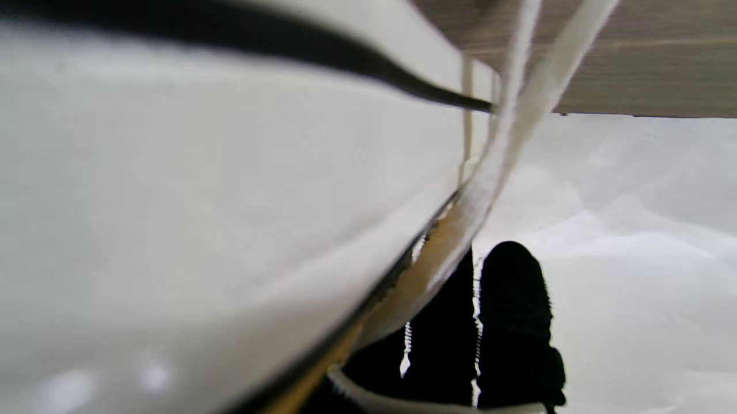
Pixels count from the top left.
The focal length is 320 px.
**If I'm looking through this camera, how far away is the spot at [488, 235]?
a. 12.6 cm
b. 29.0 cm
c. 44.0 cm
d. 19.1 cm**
b.

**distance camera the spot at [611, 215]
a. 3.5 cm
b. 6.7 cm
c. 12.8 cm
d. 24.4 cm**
d.

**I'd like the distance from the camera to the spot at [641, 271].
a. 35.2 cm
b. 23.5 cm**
b.

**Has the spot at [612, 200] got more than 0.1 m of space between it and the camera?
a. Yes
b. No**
a.

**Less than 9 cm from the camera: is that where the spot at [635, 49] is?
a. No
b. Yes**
a.

